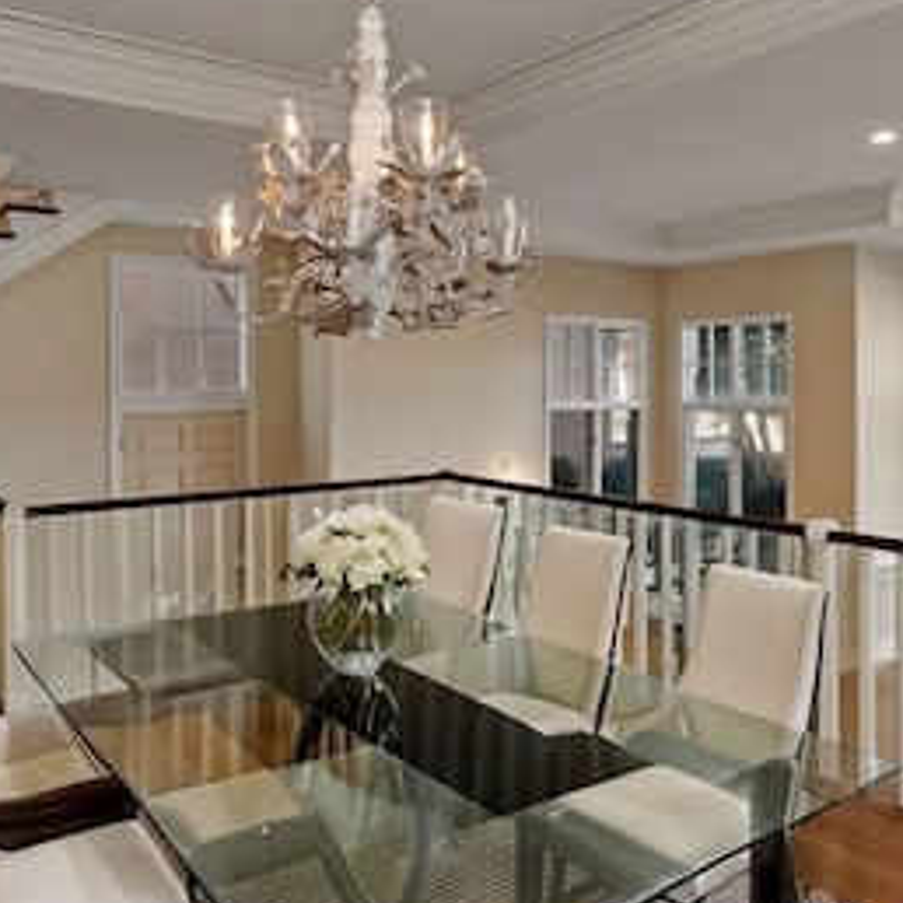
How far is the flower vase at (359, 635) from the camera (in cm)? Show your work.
Edges: (306, 625), (407, 625)
Physical size ≈ 27.6 cm
Size in the image = 407 − 306 = 101 px
Focal length ≈ 990 px
Distance from the camera = focal length × physical size ÷ size in the image = 990 × 27.6 ÷ 101 = 270.5 cm
